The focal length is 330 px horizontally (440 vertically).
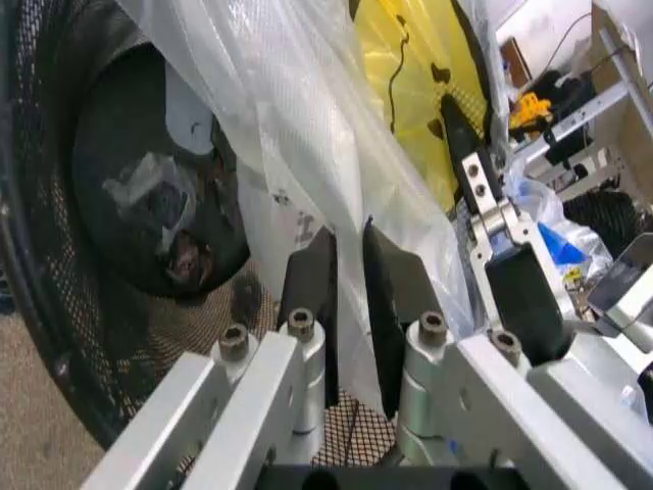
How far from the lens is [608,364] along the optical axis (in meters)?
0.167

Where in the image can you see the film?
[306,113]

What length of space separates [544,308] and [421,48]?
0.129m

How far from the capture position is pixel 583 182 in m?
2.190

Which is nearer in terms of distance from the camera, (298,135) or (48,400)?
(298,135)

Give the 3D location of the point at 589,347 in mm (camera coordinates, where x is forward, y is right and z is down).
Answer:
(171, 137, 39)

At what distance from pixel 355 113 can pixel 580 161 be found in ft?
8.428

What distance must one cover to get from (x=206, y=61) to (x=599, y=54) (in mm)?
1832

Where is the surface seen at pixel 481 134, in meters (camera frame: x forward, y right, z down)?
(0.206, 0.097, -0.053)

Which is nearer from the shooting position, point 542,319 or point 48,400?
point 542,319

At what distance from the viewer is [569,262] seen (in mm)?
903

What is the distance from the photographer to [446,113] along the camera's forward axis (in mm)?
205

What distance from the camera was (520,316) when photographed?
0.585 ft

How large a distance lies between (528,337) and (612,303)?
43mm

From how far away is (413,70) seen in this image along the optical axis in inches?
7.98

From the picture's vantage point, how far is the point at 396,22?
193mm

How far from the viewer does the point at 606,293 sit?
178 mm

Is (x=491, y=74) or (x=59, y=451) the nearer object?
(x=491, y=74)
